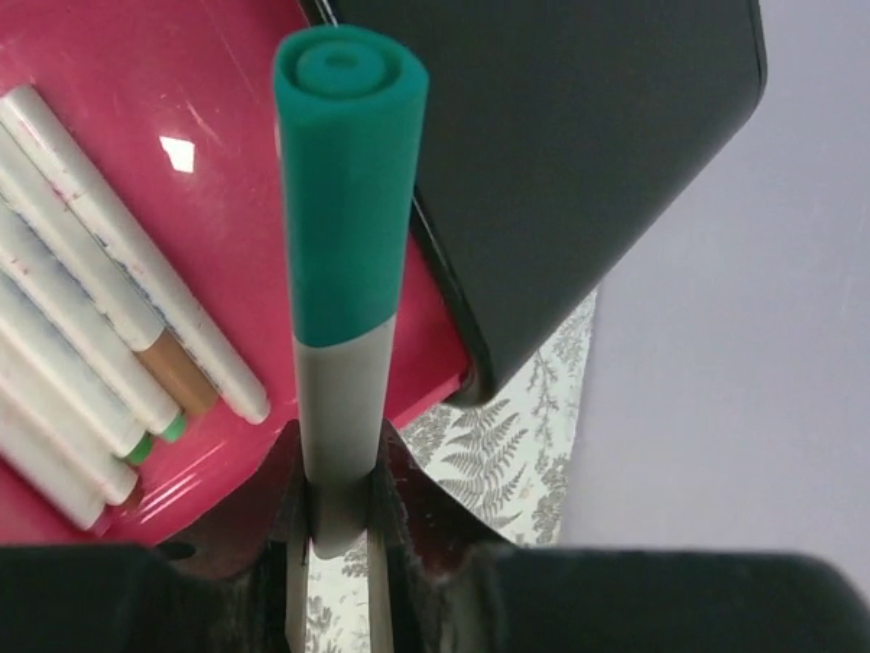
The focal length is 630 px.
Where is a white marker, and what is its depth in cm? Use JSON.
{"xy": [32, 123], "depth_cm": 16.2}
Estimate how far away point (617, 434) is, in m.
0.517
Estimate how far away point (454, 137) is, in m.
0.171
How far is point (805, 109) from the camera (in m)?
0.400
